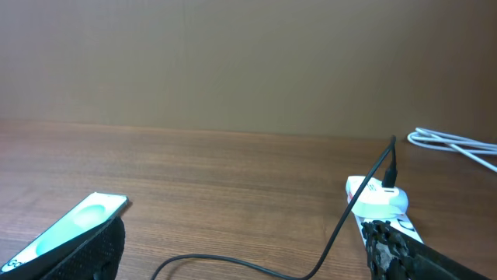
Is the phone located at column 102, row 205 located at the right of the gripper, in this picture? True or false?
false
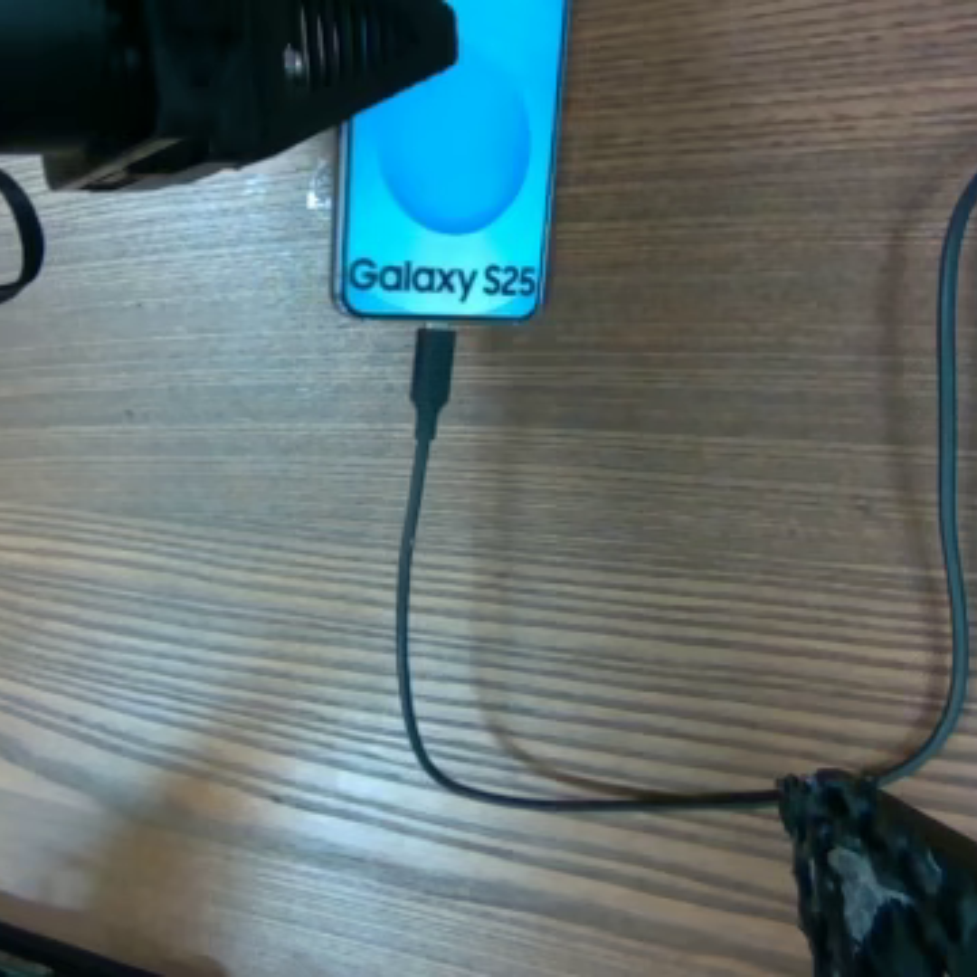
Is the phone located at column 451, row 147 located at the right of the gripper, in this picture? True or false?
true
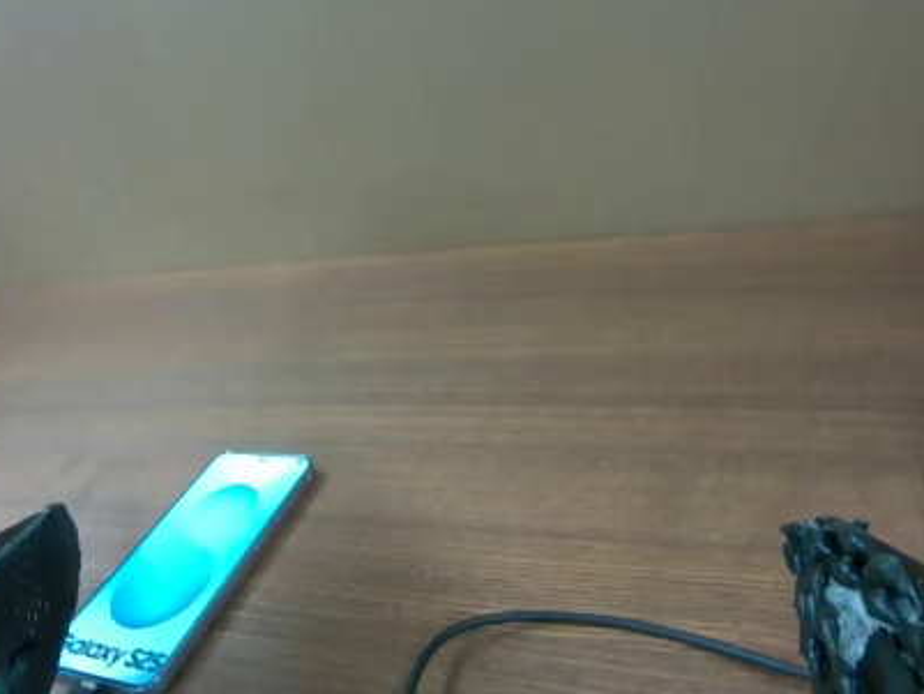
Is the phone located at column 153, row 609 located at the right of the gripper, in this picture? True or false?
false
